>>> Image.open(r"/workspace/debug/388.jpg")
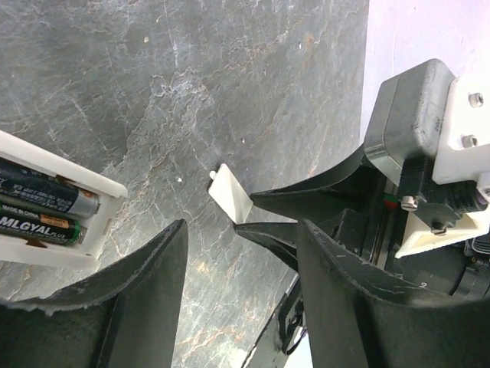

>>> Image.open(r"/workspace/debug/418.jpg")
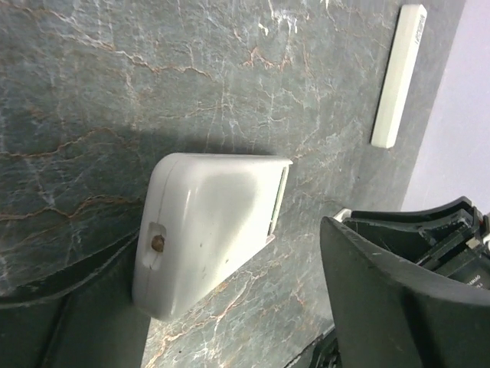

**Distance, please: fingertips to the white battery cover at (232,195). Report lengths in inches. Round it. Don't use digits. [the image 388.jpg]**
four inches

